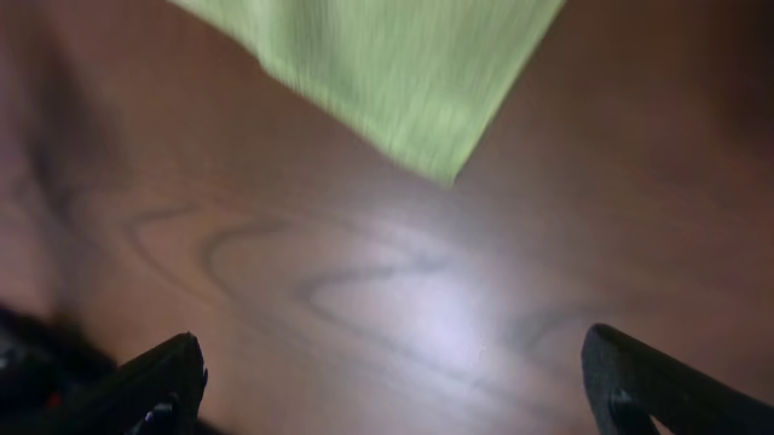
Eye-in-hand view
Question: So is the green cloth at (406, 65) left of the fingers, or right of them?
Answer: right

Question: how far forward along the approach axis is the green cloth relative to the finger tips
Answer: 139 millimetres

Question: Where is the green cloth vertically relative to where my hand is pointing, in the wrist camera image?
Answer: up 58 millimetres

